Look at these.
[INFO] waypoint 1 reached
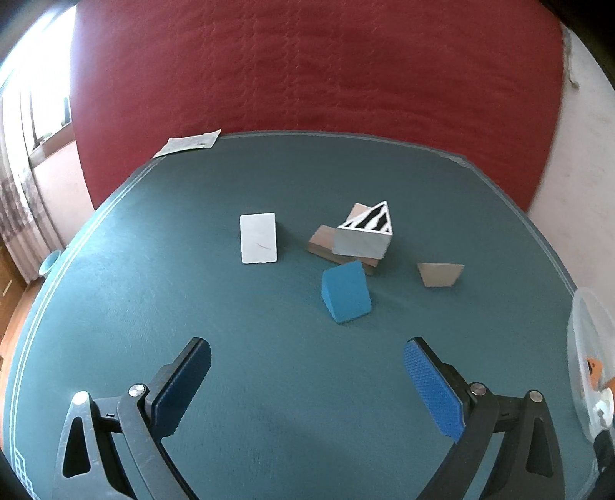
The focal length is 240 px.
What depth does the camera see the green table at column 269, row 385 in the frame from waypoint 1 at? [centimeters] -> 14.6 cm
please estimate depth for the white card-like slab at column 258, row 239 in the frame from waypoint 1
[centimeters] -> 22.6 cm
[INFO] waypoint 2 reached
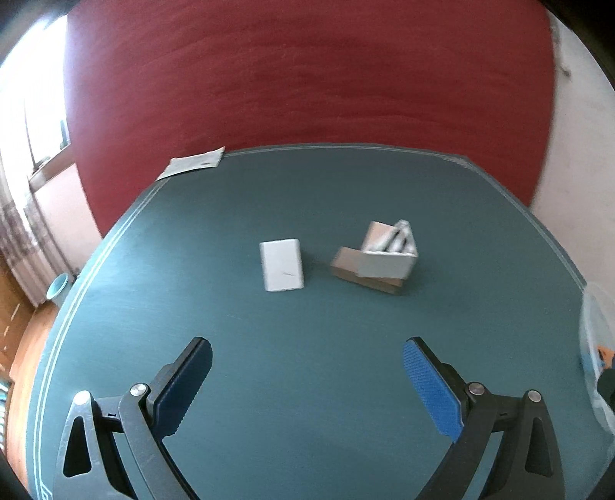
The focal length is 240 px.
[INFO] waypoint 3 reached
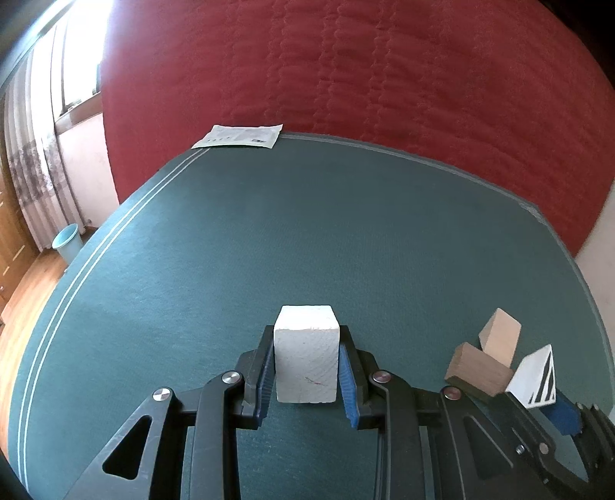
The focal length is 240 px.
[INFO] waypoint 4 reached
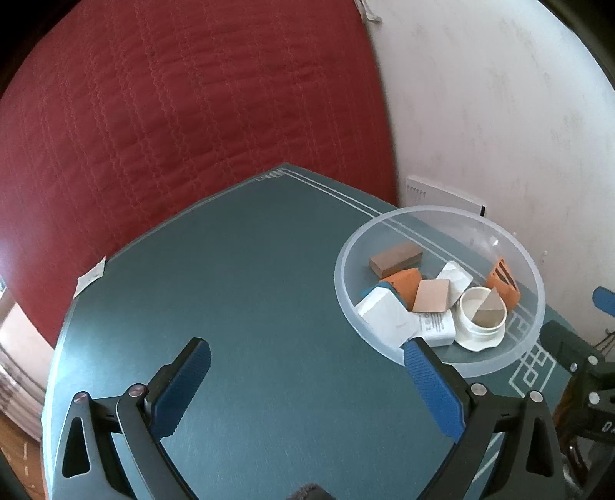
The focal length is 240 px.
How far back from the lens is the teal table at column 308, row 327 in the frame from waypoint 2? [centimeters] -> 18.9 cm
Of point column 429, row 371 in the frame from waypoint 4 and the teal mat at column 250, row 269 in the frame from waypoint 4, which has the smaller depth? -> Point column 429, row 371 in the frame from waypoint 4
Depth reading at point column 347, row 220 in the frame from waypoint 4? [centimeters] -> 33.9 cm
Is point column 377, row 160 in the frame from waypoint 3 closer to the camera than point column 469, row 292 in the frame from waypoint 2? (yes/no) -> No
